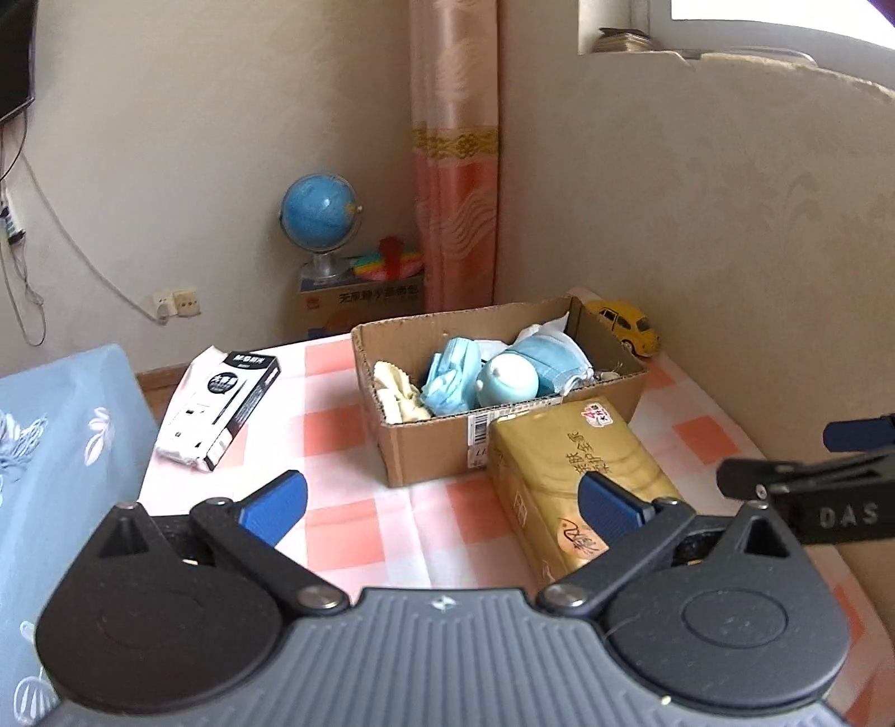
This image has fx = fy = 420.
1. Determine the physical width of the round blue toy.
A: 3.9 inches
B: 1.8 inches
B: 1.8 inches
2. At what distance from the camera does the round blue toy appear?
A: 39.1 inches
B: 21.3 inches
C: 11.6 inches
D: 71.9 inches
C: 11.6 inches
